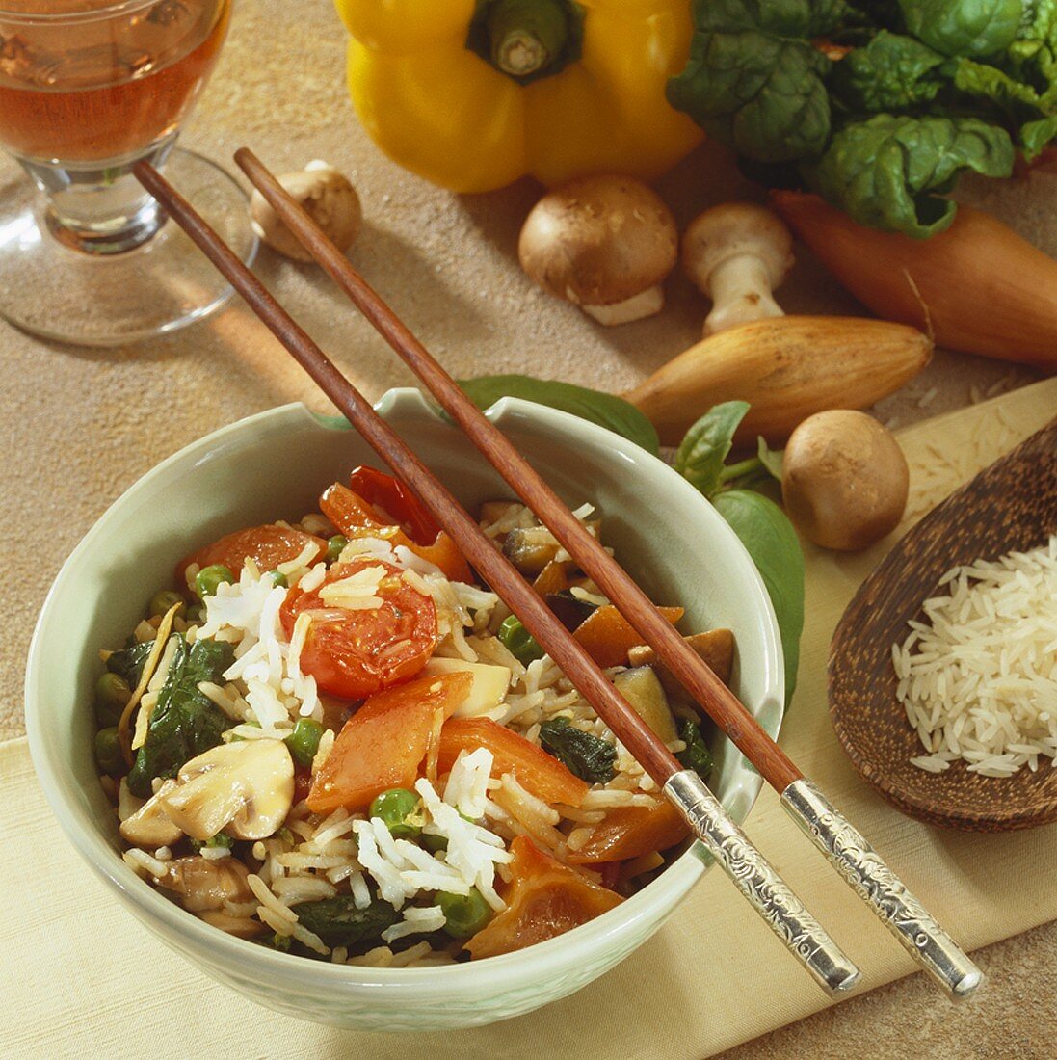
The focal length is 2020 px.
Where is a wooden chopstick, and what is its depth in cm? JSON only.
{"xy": [648, 624], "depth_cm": 35.7}
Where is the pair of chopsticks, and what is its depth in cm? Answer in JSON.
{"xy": [568, 645], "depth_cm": 35.3}
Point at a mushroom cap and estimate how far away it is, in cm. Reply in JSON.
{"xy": [598, 240], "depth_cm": 50.6}
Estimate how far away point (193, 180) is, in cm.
56.5
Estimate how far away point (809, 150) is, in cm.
51.9
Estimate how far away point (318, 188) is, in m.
0.53
